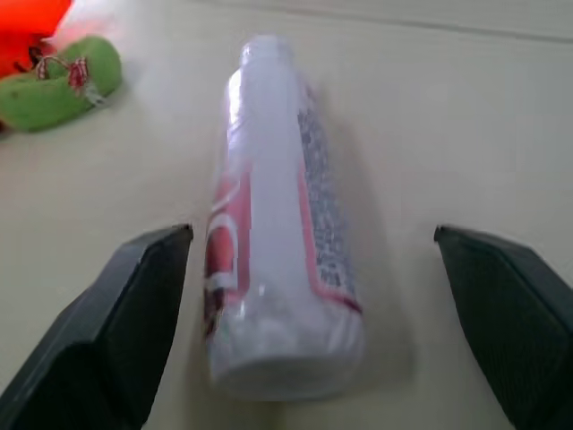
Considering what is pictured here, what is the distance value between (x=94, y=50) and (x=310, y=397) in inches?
8.20

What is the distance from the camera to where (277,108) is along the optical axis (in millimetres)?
114

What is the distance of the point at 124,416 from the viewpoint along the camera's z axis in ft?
0.21

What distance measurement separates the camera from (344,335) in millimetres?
71

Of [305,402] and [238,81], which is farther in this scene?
[238,81]

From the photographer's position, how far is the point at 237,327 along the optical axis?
7.0 centimetres

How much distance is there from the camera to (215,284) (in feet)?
0.25

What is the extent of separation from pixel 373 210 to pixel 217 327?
0.220 ft

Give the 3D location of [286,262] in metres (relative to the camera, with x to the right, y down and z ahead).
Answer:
(0.000, 0.010, 0.077)

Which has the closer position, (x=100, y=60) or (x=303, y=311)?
(x=303, y=311)

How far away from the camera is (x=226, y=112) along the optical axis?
121mm

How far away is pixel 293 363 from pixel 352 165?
0.276ft

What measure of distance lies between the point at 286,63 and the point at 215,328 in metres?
0.10

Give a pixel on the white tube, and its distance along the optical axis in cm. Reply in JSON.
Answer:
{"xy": [278, 242], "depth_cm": 7.9}

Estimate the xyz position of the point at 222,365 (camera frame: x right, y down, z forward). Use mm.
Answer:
(-12, 30, 69)

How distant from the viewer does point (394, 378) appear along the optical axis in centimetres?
8.4

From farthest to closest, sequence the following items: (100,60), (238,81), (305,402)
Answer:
(100,60) > (238,81) > (305,402)

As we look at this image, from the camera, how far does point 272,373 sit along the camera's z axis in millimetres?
71
